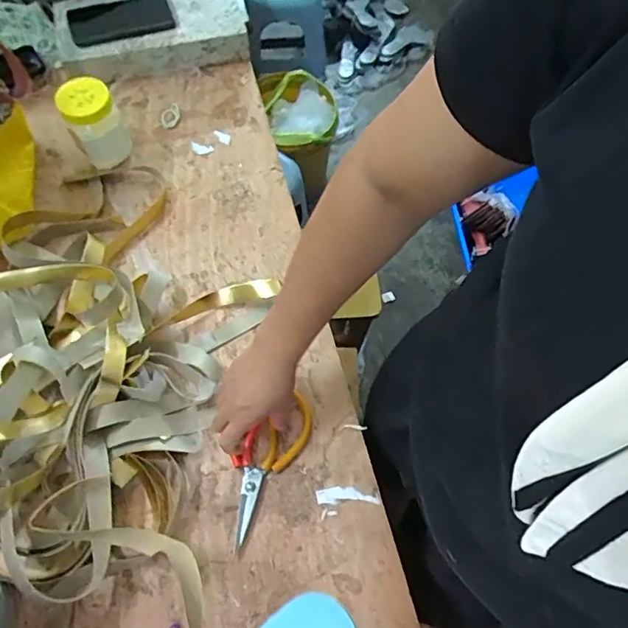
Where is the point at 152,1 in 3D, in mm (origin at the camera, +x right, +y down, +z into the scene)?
(-270, -524, 847)

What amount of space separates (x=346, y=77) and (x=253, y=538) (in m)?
1.705

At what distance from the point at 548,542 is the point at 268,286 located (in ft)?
1.632

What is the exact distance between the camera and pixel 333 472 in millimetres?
604

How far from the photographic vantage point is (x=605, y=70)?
0.176 meters

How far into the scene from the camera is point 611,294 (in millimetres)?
206

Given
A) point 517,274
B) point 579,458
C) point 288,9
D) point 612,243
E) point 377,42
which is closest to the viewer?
point 579,458

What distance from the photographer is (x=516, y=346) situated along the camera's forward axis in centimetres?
23.5

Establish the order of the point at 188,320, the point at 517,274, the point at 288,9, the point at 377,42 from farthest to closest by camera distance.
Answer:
the point at 377,42, the point at 288,9, the point at 188,320, the point at 517,274

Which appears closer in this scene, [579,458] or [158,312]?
[579,458]

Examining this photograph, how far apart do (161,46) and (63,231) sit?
1.142ft

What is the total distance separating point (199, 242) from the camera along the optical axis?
72.3 centimetres

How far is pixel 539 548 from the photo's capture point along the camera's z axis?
217 millimetres

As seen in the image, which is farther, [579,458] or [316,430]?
[316,430]

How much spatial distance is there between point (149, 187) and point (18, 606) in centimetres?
54.6

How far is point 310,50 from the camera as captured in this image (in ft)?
5.749

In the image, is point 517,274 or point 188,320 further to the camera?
point 188,320

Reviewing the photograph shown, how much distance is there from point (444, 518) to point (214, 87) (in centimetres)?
78.0

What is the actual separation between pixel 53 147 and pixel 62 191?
0.275 feet

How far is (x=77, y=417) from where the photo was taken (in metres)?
0.569

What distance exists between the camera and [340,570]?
0.560 m

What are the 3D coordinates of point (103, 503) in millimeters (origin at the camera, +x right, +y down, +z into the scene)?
(-228, 206, 547)

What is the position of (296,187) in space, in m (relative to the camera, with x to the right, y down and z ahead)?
(-0.046, -0.333, 1.333)
